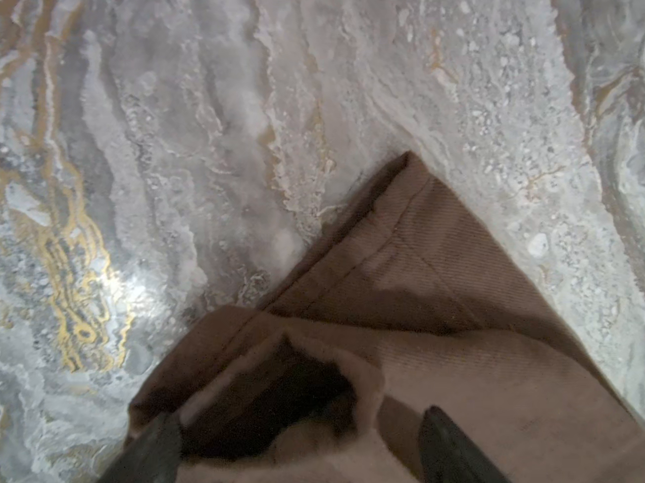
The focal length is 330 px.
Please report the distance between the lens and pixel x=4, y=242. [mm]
About 109 millimetres.
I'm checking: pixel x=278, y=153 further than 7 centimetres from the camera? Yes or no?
yes
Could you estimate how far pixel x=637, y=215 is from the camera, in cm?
It's 16.8 centimetres away.
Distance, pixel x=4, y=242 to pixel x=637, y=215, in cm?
Roughly 26.7 centimetres in a straight line.
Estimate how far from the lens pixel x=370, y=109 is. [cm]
Looks like 12.7 centimetres.
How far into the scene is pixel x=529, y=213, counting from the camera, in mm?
I'd say 154 millimetres.
